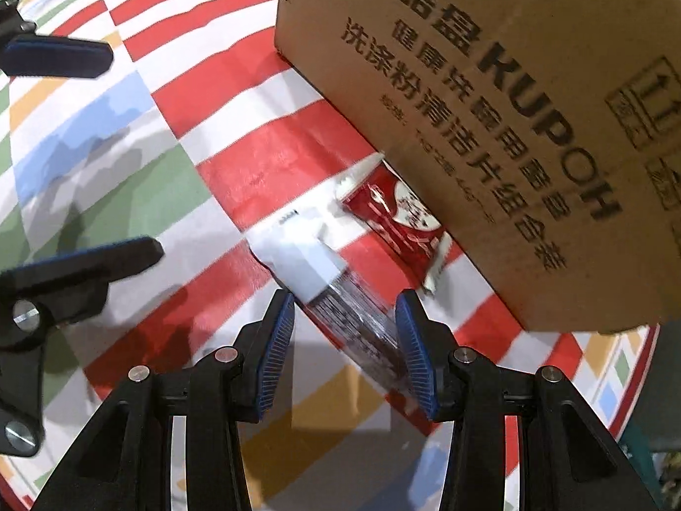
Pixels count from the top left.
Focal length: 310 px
Query: In the image, should the cardboard box near x=492, y=27 move up or down to reach the red snack packet?
Result: Down.
Query: Does the red snack packet appear to the left or to the right of the cardboard box near x=492, y=27 in the frame?
Result: Left.
Query: Based on the image, is the red snack packet more than 4 cm across? Write 1 for yes and 0 for no.
Result: 0
Query: If the cardboard box near x=492, y=27 is the reference, is the red snack packet farther from the camera or closer?
Result: Farther.
